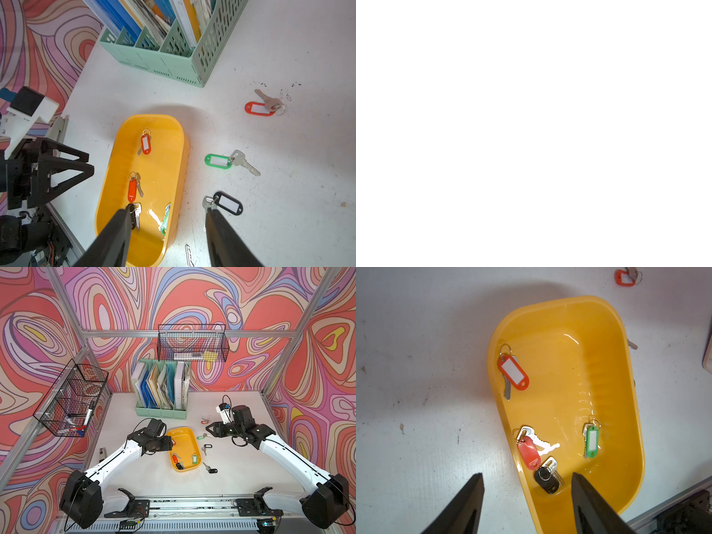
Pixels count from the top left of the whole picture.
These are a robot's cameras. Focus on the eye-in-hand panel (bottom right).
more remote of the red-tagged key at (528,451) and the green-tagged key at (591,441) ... the green-tagged key
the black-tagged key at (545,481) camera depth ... 217 mm
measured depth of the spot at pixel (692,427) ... 376 mm
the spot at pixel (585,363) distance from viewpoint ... 229 mm
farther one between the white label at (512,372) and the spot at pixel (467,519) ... the white label at (512,372)
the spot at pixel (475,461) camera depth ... 182 mm
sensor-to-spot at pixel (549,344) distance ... 207 mm
